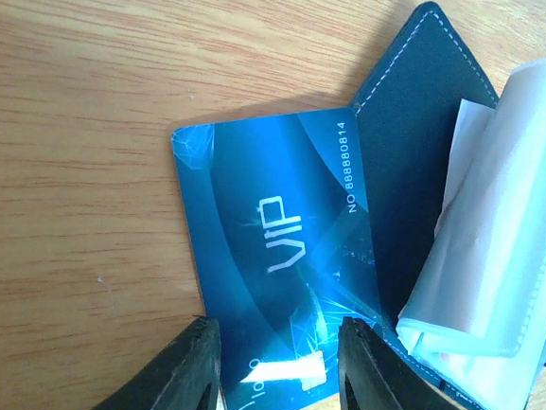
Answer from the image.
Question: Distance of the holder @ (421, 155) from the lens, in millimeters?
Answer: About 130 mm

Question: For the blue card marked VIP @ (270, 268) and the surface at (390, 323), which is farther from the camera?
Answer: The surface at (390, 323)

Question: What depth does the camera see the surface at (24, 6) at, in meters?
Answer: About 0.076 m

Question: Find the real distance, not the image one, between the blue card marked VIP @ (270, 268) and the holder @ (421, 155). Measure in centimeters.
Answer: About 6.9 cm

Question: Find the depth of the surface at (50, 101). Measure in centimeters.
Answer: About 7.9 cm

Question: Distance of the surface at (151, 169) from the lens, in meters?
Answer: About 0.090 m

